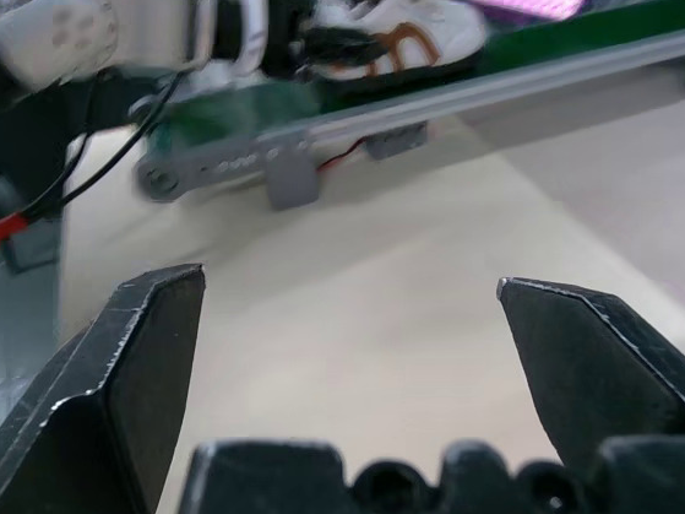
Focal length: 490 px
Camera-to-surface at (x=178, y=233) range?
Answer:
39.1 cm.
Which is closer to the camera if you compare the surface at (x=184, y=334) and the surface at (x=375, y=65)?
Answer:
The surface at (x=184, y=334).
Can you tell how far the surface at (x=543, y=233) is from the camera?
Answer:
36.7 cm.
What distance is the surface at (x=467, y=145) from the camera at?
Answer:
46.4 cm.
How long would a straight line from the surface at (x=218, y=1) to the surface at (x=184, y=334) be?
Answer:
30.5 cm.
Say which is nearer to the lens: the surface at (x=218, y=1) or the surface at (x=85, y=389).
Answer:
The surface at (x=85, y=389).
From the surface at (x=467, y=145), how far is the surface at (x=85, y=389)?
Answer:
45.0 cm.
